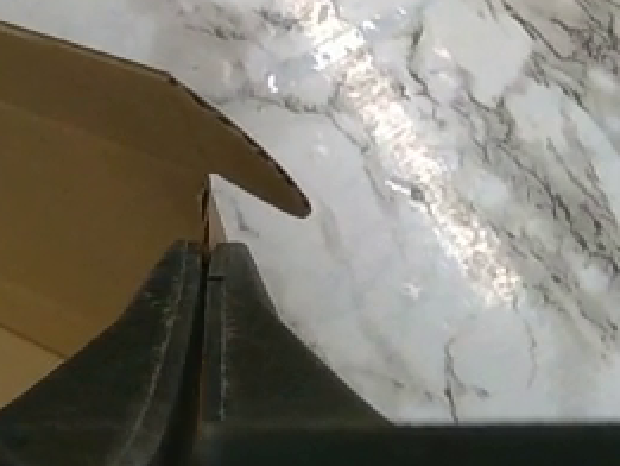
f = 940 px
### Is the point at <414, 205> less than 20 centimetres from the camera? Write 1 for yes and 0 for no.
0

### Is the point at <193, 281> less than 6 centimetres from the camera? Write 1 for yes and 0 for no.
0

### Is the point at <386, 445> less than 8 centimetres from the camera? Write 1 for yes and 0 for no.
1

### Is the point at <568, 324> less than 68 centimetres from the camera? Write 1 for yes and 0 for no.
1

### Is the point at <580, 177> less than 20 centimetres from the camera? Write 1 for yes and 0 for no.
0

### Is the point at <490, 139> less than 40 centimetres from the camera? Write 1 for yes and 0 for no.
1

